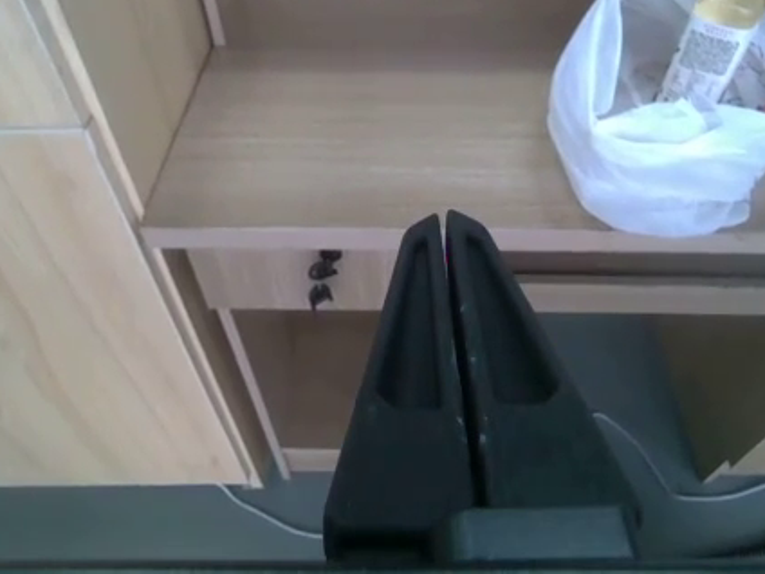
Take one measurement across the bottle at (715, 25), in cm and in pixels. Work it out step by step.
Physical size ≈ 5.2 cm
Edge pixels: (694, 15), (749, 42)
Size in the image = √((749 - 694)² + (42 - 15)²) = 61 px
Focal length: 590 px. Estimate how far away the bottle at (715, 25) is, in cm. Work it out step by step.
Distance from the camera = focal length · physical size / size in the image = 590 · 5.2 / 61 = 50.3 cm
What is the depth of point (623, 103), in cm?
56.7
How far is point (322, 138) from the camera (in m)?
0.57
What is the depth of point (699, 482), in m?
0.98
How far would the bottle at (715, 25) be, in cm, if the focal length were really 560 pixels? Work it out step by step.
Distance from the camera = focal length · physical size / size in the image = 560 · 5.2 / 61 = 47.7 cm
